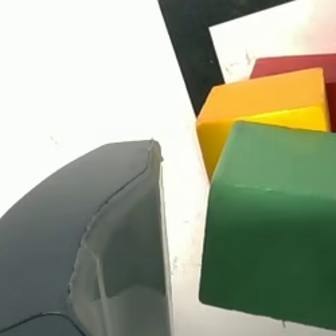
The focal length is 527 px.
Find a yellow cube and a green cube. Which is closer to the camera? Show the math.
Yellow cube: at (266, 98), depth ~ 16.9 cm
Green cube: at (288, 229), depth ~ 12.6 cm
Depths: 12.6 < 16.9
Closer to the camera: green cube
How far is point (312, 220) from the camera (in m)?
0.12
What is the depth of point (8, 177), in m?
0.29
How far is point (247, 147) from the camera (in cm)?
14.4
